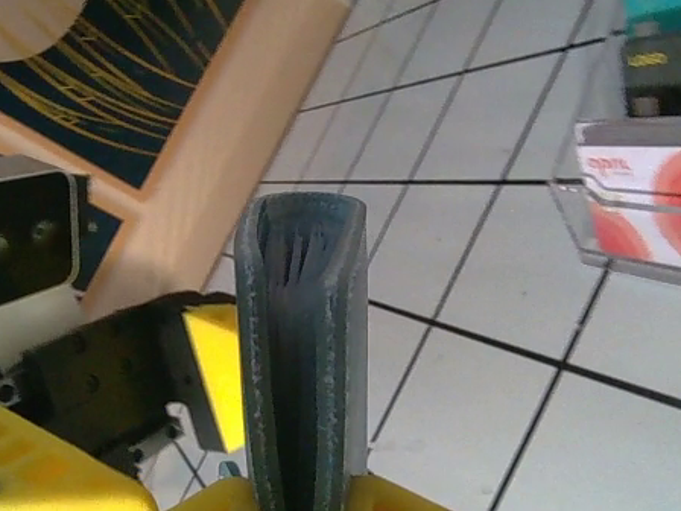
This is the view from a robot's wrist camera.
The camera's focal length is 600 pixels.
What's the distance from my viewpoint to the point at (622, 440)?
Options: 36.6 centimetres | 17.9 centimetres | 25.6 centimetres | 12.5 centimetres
25.6 centimetres
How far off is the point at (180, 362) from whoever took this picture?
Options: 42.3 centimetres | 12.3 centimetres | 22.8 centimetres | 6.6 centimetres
22.8 centimetres
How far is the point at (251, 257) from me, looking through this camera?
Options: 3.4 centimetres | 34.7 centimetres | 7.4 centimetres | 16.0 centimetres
7.4 centimetres
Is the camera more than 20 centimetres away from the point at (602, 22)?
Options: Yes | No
Yes
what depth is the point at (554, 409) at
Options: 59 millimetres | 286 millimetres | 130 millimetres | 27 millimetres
286 millimetres
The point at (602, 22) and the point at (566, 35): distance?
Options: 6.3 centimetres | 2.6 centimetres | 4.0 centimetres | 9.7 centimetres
2.6 centimetres
